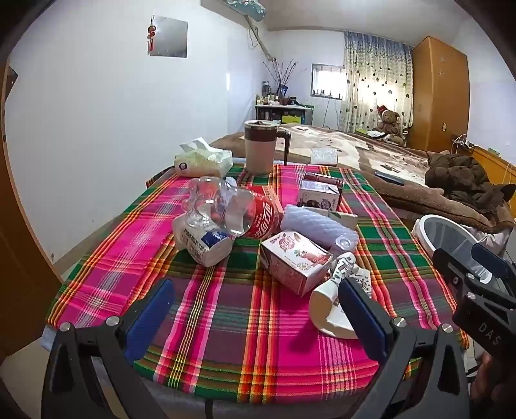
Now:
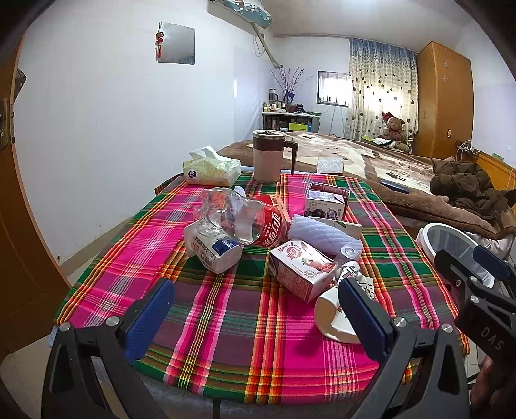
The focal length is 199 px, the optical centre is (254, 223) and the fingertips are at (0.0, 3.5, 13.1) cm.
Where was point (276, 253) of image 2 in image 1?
[267, 245]
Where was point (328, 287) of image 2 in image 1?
[323, 279]
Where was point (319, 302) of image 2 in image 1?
[314, 296]
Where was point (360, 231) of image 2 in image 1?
[355, 222]
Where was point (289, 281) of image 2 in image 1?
[281, 274]
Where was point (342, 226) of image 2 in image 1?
[336, 217]
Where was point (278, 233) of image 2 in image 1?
[270, 224]
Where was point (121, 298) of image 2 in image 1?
[111, 294]
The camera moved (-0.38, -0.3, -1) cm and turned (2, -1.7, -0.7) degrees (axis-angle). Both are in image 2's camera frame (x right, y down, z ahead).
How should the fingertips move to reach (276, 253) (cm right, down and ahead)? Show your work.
In image 1: (267, 245)
Lens distortion: small
Without the rotation = (267, 245) rotated by (-2, 1.7, 0.7) degrees = (273, 252)
Parallax in x = 273 − 276 = -3 px, too small to triangulate
Depth ≈ 23.5 cm
Right of the camera = (x − centre x) × depth ÷ focal length = (276 − 254) × 23.5 ÷ 199 = 2.6 cm
Down from the camera = (y − centre y) × depth ÷ focal length = (253 − 223) × 23.5 ÷ 199 = 3.5 cm
From the fingertips = (right, down, depth) − fingertips = (2.6, 3.5, 23.5) − (0.0, 3.5, 13.1) = (2.6, 0.0, 10.4) cm
If I closed now, would that point be between the fingertips? no
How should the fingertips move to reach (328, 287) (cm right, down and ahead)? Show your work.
In image 1: (323, 279)
Lens distortion: small
Without the rotation = (323, 279) rotated by (-2, 1.7, 0.7) degrees = (330, 288)
Parallax in x = 330 − 328 = 2 px, too small to triangulate
Depth ≈ 22.1 cm
Right of the camera ≈ 9.0 cm
Down from the camera ≈ 7.7 cm
From the fingertips = (right, down, depth) − fingertips = (9.0, 7.7, 22.1) − (0.0, 3.5, 13.1) = (9.0, 4.2, 9.0) cm
If I closed now, would that point be between the fingertips? no
